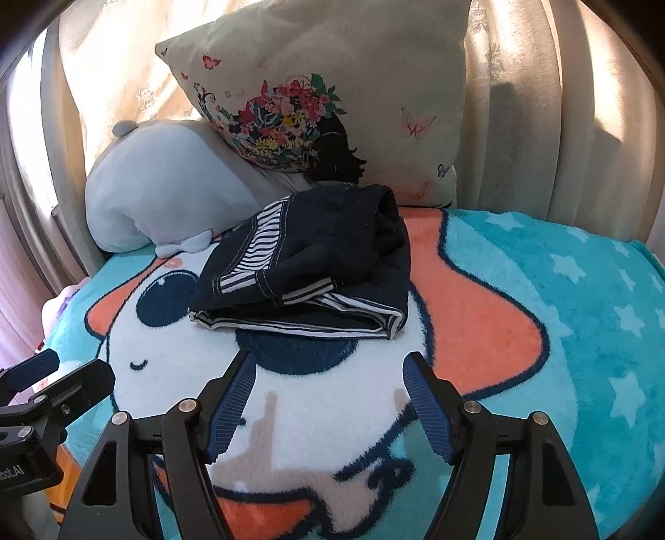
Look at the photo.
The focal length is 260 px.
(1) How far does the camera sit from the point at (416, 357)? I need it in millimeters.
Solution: About 104 mm.
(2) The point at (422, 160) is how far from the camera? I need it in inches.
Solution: 9.6 in or so.
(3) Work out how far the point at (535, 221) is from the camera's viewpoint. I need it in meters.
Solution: It's roughly 0.268 m from the lens.
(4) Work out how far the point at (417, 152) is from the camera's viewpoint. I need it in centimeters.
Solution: Roughly 23.5 cm.
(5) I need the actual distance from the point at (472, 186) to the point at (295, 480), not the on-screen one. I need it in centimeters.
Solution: Approximately 37.7 cm.
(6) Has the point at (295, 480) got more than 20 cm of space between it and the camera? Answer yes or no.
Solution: no
